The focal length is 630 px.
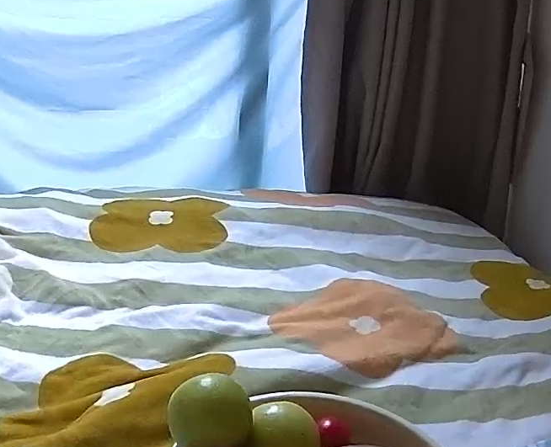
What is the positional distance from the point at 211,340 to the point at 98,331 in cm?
16.9

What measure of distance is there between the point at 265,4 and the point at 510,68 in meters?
0.643

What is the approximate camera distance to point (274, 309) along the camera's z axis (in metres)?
1.006

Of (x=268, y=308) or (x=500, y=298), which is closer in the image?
(x=268, y=308)

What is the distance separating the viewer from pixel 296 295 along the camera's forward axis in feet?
3.444

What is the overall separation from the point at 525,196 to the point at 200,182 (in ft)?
2.860

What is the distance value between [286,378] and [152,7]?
1124 millimetres

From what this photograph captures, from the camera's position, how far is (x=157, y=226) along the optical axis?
1.205m

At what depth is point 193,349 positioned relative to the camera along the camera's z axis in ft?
2.878

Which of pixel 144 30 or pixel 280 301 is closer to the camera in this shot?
pixel 280 301

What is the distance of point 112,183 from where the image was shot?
1659mm

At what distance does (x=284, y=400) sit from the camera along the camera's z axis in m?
0.451

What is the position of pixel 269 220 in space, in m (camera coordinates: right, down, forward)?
(-0.013, -0.007, 1.286)

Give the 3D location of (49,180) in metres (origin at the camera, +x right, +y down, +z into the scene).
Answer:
(-0.601, -0.131, 1.623)

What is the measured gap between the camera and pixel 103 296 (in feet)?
3.222

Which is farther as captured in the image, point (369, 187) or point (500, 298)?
point (369, 187)

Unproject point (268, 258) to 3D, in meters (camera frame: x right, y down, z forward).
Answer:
(-0.013, 0.063, 1.150)

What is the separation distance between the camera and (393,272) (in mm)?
1167

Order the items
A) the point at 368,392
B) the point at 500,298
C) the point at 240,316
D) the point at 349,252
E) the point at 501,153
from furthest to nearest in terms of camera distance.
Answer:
the point at 501,153 > the point at 349,252 > the point at 500,298 > the point at 240,316 > the point at 368,392

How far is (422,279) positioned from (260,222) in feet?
1.119

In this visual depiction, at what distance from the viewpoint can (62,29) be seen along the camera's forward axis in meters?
1.523

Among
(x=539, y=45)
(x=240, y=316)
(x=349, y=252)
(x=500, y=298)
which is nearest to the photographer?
(x=240, y=316)

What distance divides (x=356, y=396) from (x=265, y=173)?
1042 mm
